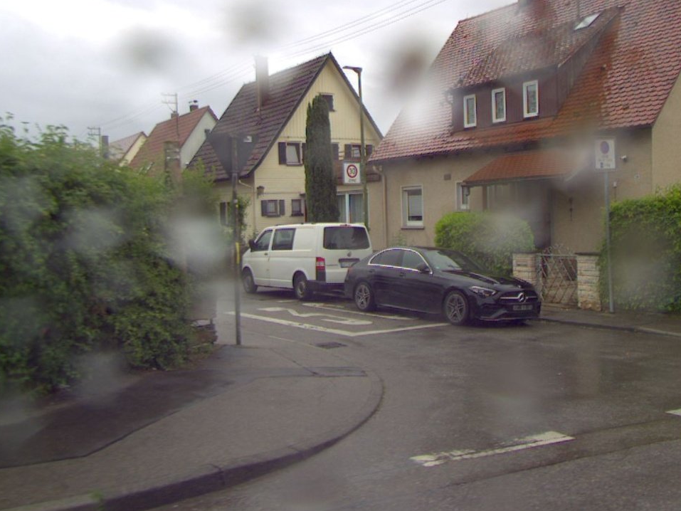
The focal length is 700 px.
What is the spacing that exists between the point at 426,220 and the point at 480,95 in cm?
425

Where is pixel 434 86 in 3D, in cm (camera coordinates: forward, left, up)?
(2456, -325, 568)

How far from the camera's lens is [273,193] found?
110 feet

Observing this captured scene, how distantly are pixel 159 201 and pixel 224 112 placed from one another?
1299 inches

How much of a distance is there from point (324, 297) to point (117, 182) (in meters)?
11.3

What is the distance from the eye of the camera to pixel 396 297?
14.6 metres

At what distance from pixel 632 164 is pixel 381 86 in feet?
23.2

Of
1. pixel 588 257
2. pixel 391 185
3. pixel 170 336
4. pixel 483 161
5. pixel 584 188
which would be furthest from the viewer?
pixel 391 185

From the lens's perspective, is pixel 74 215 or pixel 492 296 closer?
pixel 74 215

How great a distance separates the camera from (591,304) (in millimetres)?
14804

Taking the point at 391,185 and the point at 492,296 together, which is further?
the point at 391,185

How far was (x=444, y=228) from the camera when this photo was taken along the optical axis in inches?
719

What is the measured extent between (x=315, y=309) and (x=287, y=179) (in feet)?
63.8

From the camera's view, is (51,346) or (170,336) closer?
(51,346)

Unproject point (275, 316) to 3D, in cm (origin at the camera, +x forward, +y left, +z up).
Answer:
(1411, 133, -118)

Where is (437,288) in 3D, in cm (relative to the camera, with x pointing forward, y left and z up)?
(1362, -184, -61)

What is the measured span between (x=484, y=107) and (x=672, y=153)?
5479 millimetres

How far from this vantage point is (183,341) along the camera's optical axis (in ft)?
28.0

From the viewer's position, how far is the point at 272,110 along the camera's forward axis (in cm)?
3451

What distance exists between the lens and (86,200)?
590 centimetres

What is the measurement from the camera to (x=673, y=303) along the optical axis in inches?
534

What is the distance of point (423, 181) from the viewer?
23130 millimetres

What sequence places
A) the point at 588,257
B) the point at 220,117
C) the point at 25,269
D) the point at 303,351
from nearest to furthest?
1. the point at 25,269
2. the point at 303,351
3. the point at 588,257
4. the point at 220,117
